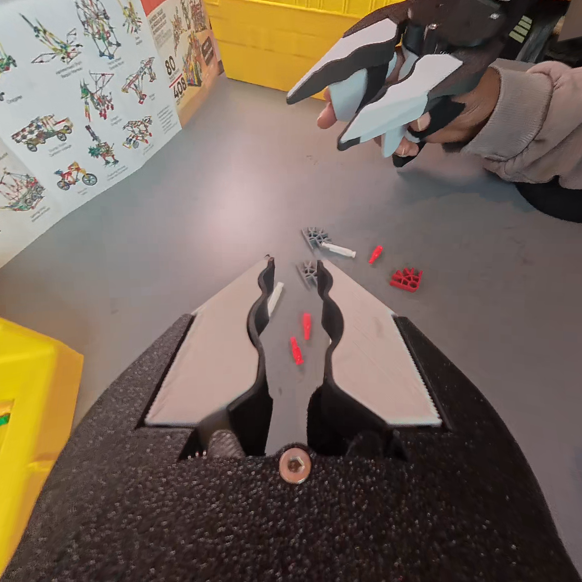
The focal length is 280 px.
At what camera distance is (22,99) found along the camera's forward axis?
22.9 cm

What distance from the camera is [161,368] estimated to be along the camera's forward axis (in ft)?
0.253

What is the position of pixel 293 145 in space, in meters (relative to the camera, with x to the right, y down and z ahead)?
(0.005, -0.192, 0.362)

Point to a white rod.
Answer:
(274, 298)

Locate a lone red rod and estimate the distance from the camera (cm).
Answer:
(375,254), 25.5 cm

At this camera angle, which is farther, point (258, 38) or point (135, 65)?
point (258, 38)

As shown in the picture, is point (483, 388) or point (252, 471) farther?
point (483, 388)

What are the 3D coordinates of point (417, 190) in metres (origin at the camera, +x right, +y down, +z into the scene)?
(0.146, -0.115, 0.310)

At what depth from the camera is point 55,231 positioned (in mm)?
286

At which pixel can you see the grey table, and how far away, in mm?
[220,193], 313 mm

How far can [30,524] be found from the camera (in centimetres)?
12.7

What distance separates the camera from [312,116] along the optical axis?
0.398 metres

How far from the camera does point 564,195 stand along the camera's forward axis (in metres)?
0.276

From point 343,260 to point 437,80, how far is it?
5.76 inches

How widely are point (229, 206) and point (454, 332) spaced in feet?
0.820

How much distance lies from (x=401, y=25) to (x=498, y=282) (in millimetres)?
226

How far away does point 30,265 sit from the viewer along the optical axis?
10.39 inches

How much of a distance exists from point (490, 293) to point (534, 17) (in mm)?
613

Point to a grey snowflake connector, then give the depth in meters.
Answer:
(307, 271), 0.248 meters

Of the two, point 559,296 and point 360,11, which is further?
point 360,11

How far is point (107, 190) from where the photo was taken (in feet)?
1.044

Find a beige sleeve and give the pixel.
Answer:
(558, 122)

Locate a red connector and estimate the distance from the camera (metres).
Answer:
(406, 279), 0.240 metres
